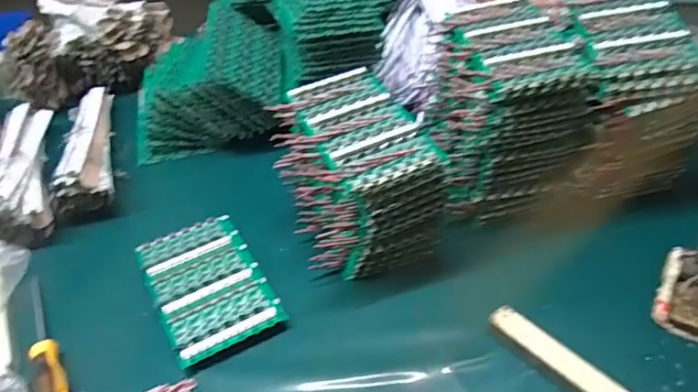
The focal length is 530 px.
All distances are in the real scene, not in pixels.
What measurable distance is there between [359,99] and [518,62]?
0.573ft

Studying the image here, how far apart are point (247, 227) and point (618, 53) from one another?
46.6 cm

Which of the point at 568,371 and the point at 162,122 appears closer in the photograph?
the point at 568,371

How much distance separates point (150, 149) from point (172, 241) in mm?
203

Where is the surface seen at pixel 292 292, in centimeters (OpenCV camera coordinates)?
(-6.1, 10.5, 57.8)

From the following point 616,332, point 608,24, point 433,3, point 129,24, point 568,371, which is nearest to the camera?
point 568,371

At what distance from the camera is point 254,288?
569 millimetres

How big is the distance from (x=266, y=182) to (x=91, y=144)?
0.240 metres

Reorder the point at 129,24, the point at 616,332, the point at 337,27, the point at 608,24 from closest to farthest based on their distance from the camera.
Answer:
the point at 616,332 < the point at 608,24 < the point at 337,27 < the point at 129,24

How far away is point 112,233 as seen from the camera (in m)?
0.663

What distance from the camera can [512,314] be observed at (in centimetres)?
52.3

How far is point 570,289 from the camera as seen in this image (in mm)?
577

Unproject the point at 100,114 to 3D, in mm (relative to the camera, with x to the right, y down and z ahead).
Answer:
(-366, -119, 787)

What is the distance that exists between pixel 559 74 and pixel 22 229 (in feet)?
2.067

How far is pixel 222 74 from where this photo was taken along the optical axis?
2.290 ft

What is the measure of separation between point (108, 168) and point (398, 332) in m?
0.437

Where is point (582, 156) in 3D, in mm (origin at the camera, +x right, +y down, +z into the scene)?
(283, -48, 647)

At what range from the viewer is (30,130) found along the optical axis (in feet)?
2.525

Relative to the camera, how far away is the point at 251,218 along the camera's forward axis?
66.0 centimetres

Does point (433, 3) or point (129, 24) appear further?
point (433, 3)

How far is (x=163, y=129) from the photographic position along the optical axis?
768mm

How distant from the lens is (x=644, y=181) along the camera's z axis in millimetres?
659

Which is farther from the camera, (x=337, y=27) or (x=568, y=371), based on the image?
(x=337, y=27)
